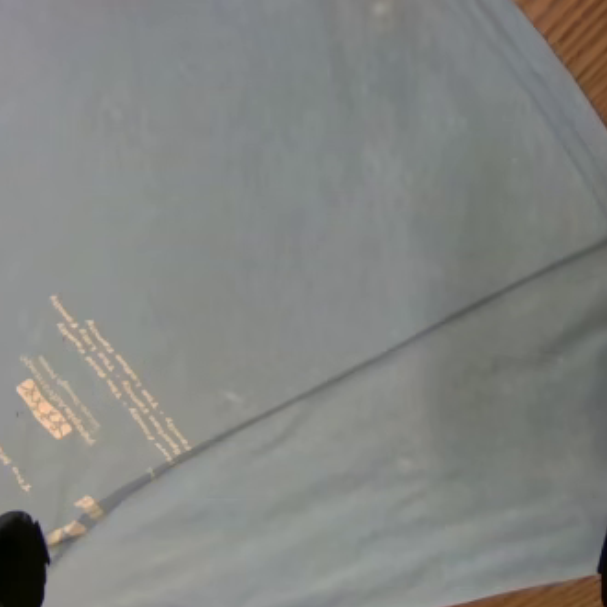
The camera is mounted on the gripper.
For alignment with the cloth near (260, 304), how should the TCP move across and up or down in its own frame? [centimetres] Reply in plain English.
You'd move 3.0 centimeters to the left and 3.6 centimeters down.
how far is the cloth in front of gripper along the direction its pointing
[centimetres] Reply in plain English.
Around 18.8 centimeters forward.
